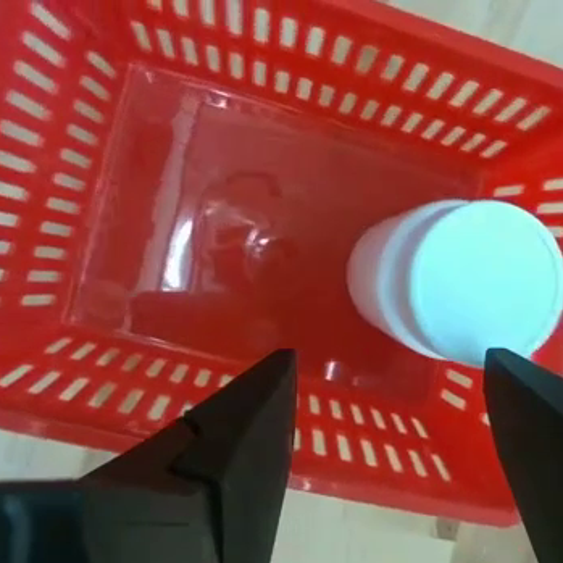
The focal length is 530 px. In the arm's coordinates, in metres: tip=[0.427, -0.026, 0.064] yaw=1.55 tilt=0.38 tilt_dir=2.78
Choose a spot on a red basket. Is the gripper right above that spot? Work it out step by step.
Red basket: at (183, 139)
Spot straight below the gripper: (357, 345)
Error right in the picture: about -0.056 m
Error up in the picture: about 0.066 m
Picture right, in the arm's axes = (cos(yaw), sin(yaw)) = (cos(1.55), sin(1.55)) = (0.021, 1.000)
Picture up, in the arm's axes = (-sin(yaw), cos(yaw)) = (-1.000, 0.021)
Move = error right * picture right + error up * picture up = -0.056 * (0.021, 1.000) + 0.066 * (-1.000, 0.021) = (-0.067, -0.055) m
New position = tip + move = (0.427, -0.026) + (-0.067, -0.055) = (0.360, -0.081) m
Length of the move = sqrt((-0.067)^2 + (-0.055)^2) = 0.087 m
Lined up (within 0.02 m)? 0.087 >= 0.02, so no
